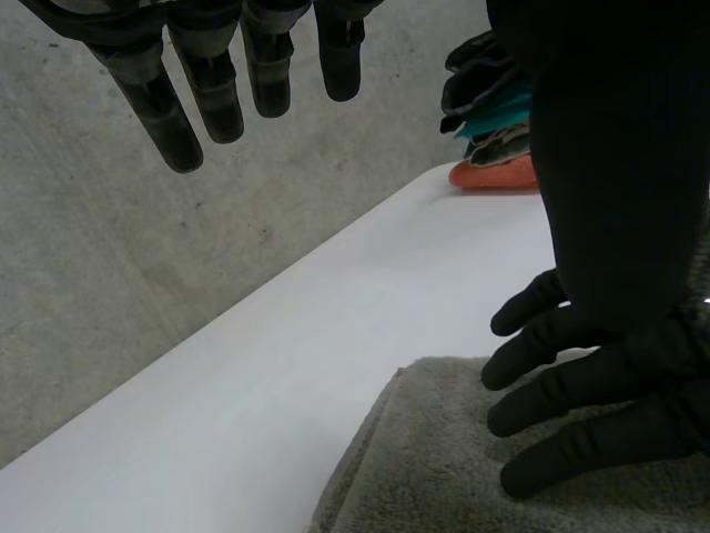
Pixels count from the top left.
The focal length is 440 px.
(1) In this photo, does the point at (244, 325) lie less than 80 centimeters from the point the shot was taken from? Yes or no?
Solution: Yes.
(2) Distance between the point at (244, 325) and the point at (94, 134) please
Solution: The distance from the point at (244, 325) to the point at (94, 134) is 32.8 centimeters.
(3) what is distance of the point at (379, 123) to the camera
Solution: The camera's distance to the point at (379, 123) comes out to 88.6 centimeters.
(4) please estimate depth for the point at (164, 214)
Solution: As far as I can tell, the point at (164, 214) is 64.5 centimeters from the camera.
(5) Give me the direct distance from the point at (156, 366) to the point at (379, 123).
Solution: The distance separating the point at (156, 366) and the point at (379, 123) is roughly 61.0 centimeters.
